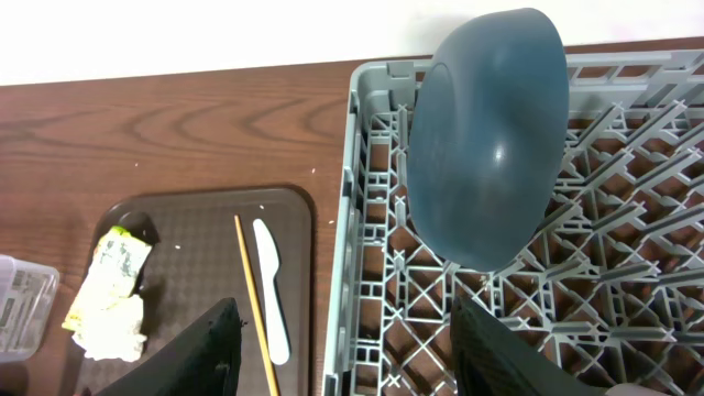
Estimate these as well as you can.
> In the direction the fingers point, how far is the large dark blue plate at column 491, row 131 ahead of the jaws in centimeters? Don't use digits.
thirteen centimetres
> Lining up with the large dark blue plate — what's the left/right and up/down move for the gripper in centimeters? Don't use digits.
right eight centimetres / up two centimetres
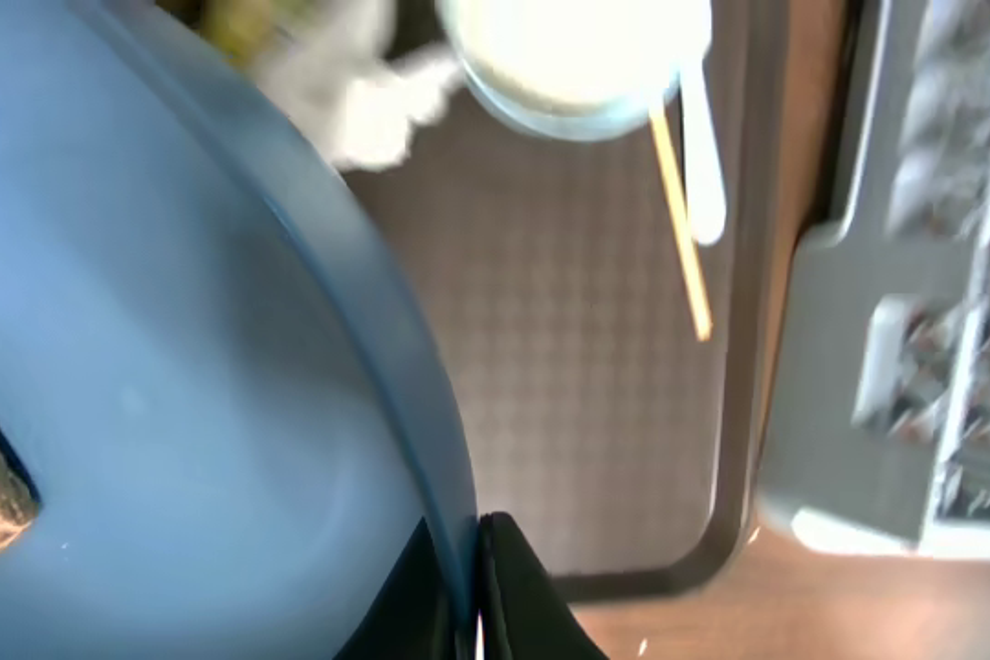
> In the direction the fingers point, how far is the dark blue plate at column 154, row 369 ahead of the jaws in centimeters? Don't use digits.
four centimetres
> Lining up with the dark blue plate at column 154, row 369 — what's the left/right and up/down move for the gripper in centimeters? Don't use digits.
left six centimetres / up one centimetre
